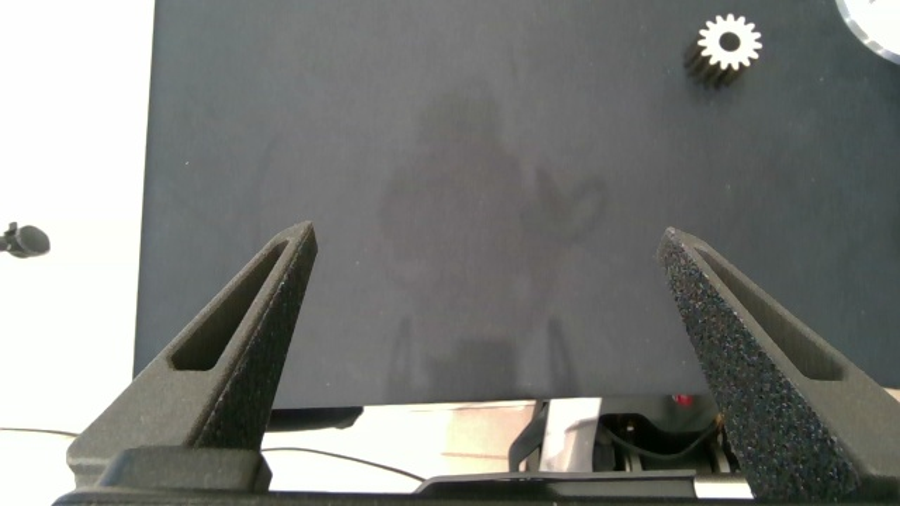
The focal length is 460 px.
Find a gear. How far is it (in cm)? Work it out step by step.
Pixel: (726, 47)
Endpoints: (699, 33), (746, 67)
Size in pixels = sqrt((746 - 699)**2 + (67 - 33)**2) = 58 px
Physical size ~ 4.0 cm
Depth = focal length * physical size / size in pixels = 460 * 4.0 / 58 = 31.7 cm
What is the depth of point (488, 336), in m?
0.328
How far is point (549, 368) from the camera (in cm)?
32.2
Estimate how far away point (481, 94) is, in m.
0.353
